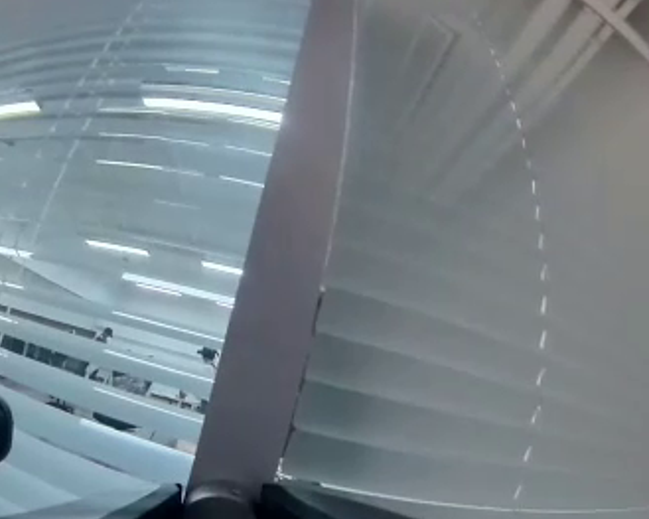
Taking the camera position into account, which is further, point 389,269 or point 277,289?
point 389,269

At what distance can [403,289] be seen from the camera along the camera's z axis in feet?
0.565

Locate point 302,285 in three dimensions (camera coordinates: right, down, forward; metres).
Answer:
(-0.008, 0.010, 0.120)

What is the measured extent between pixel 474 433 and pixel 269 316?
14.5 centimetres

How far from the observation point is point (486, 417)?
6.54 inches

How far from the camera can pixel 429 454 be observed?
5.76 inches

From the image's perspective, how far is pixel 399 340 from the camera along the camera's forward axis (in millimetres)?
161

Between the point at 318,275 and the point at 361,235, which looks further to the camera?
the point at 361,235

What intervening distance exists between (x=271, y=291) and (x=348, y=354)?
2.30 inches

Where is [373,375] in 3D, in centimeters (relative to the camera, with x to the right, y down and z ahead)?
(2.7, 5.8, 15.0)

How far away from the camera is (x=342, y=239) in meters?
0.169

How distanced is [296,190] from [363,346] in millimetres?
82

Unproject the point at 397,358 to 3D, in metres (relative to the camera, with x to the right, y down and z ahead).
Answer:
(0.040, 0.050, 0.158)

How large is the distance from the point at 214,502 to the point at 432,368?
13.2cm

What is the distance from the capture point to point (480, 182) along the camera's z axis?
228 millimetres

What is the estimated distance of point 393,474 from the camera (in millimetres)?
136

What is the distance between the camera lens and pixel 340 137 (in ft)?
0.506

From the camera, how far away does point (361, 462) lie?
13.3 cm

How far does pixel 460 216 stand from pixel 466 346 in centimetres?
8.3

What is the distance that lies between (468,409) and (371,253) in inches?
4.14
